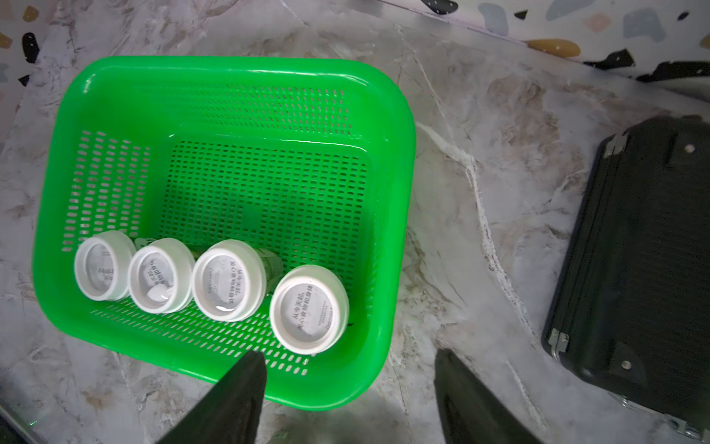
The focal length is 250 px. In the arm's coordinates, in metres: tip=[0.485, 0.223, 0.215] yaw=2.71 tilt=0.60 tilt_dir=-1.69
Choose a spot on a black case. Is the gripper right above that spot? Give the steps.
Black case: pixel (633, 250)
Spot straight below the gripper: (378, 305)
Offset right in the picture ≈ 0.192 m
Offset up in the picture ≈ 0.040 m
Picture right, in the arm's axes = (cos(yaw), sin(yaw)) = (cos(2.71), sin(2.71)) = (-0.908, 0.418)
Picture up, in the arm's axes = (-sin(yaw), cos(yaw)) = (-0.418, -0.908)
Move = offset right × picture right + offset up × picture up = 0.192 × (-0.908, 0.418) + 0.040 × (-0.418, -0.908) = (-0.191, 0.044) m
Target = tip + move = (0.485, 0.223) + (-0.191, 0.044) = (0.294, 0.267) m
Length of the move = √((-0.191)² + 0.044²) = 0.196 m
Lined up (within 0.02 m)? 0.196 ≥ 0.02, so no
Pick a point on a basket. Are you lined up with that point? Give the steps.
Basket: pixel (230, 63)
Spot straight below the gripper: (378, 305)
Offset right in the picture ≈ -0.131 m
Offset up in the picture ≈ 0.197 m
Picture right, in the arm's axes = (cos(yaw), sin(yaw)) = (cos(2.71), sin(2.71)) = (-0.908, 0.418)
Picture up, in the arm's axes = (-sin(yaw), cos(yaw)) = (-0.418, -0.908)
Move = offset right × picture right + offset up × picture up = -0.131 × (-0.908, 0.418) + 0.197 × (-0.418, -0.908) = (0.037, -0.234) m
Target = tip + move = (0.485, 0.223) + (0.037, -0.234) = (0.522, -0.011) m
Length of the move = √(0.037² + (-0.234)²) = 0.237 m
Lined up (within 0.02 m)? 0.237 ≥ 0.02, so no
